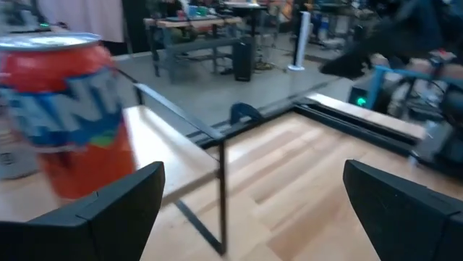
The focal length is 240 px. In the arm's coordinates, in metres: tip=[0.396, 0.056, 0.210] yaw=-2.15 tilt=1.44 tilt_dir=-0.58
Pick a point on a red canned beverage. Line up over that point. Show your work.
Red canned beverage: pixel (60, 80)
Where the gripper would land: below the picture
Gap right in the picture ≈ -0.110 m
Gap up in the picture ≈ 0.043 m
Picture right, in the arm's axes = (cos(yaw), sin(yaw)) = (cos(-2.15), sin(-2.15)) = (-0.547, -0.837)
Picture up, in the arm's axes = (-sin(yaw), cos(yaw)) = (0.837, -0.547)
Move = gap right · picture right + gap up · picture up = -0.110 · (-0.547, -0.837) + 0.043 · (0.837, -0.547) = (0.096, 0.069) m
Goal = tip + move = (0.396, 0.056) + (0.096, 0.069) = (0.492, 0.125) m
Distance to move = √(0.096² + 0.069²) = 0.118 m
Lined up before moving (within 0.02 m)? 0.118 ≥ 0.02, so no
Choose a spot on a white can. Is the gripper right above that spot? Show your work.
White can: pixel (18, 159)
Where the gripper would land: below the picture
Gap right in the picture ≈ -0.198 m
Gap up in the picture ≈ 0.081 m
Picture right, in the arm's axes = (cos(yaw), sin(yaw)) = (cos(-2.15), sin(-2.15)) = (-0.547, -0.837)
Picture up, in the arm's axes = (-sin(yaw), cos(yaw)) = (0.837, -0.547)
Move = gap right · picture right + gap up · picture up = -0.198 · (-0.547, -0.837) + 0.081 · (0.837, -0.547) = (0.176, 0.121) m
Goal = tip + move = (0.396, 0.056) + (0.176, 0.121) = (0.572, 0.177) m
Distance to move = √(0.176² + 0.121²) = 0.214 m
Lined up (within 0.02 m)? 0.214 ≥ 0.02, so no
